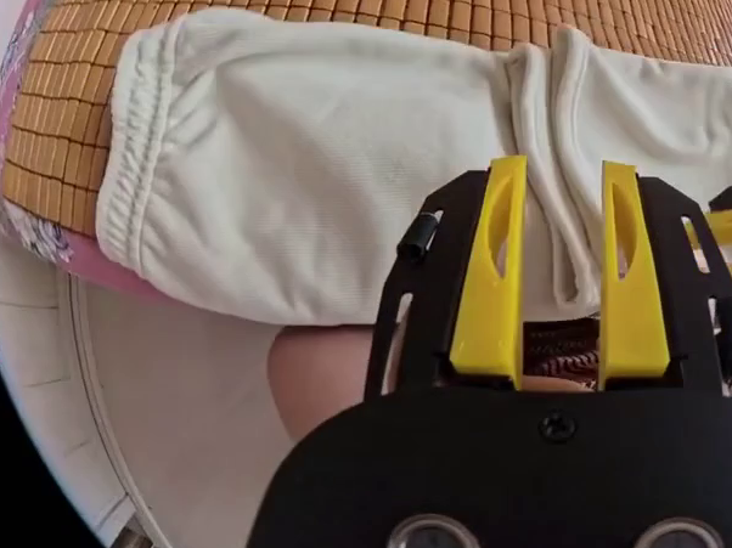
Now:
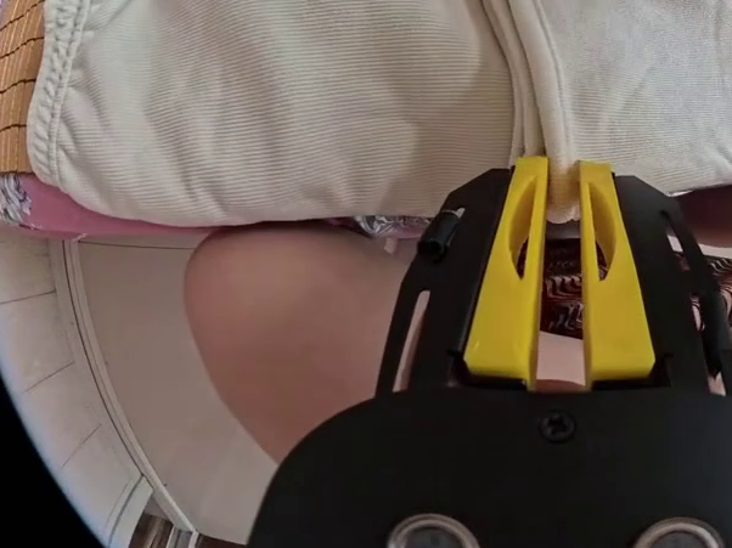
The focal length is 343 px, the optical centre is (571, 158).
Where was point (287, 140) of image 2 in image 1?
[376, 270]
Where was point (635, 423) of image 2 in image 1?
on the gripper
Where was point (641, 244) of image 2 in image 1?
moved
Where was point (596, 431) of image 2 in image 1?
on the gripper
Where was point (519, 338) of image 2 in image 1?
moved
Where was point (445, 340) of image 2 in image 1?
on the gripper
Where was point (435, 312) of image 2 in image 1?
on the gripper
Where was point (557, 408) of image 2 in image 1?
on the gripper
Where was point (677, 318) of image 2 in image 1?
on the gripper
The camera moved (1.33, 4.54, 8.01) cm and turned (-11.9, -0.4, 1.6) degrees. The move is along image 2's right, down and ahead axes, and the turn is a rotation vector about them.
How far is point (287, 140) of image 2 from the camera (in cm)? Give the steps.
In image 1: (376, 270)
Lens distortion: too large to triangulate
Depth by eye ≈ 13.9 cm
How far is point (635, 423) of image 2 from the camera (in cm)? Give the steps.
In image 1: it moves with the camera, so can't triangulate
Depth by eye ≈ 4.6 cm
